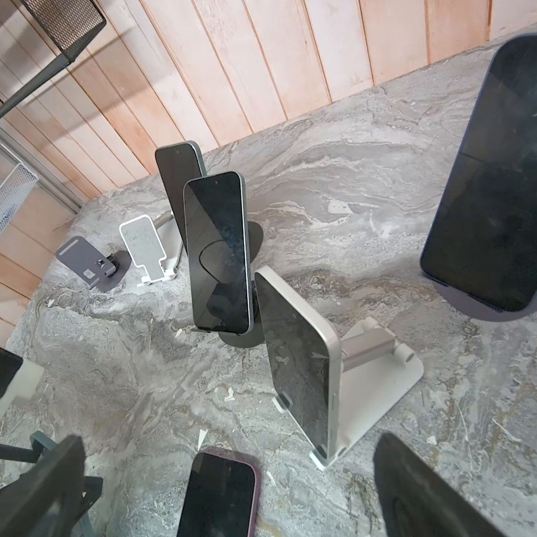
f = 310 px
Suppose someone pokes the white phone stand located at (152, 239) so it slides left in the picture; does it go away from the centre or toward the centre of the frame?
away from the centre
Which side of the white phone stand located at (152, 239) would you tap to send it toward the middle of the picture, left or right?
left
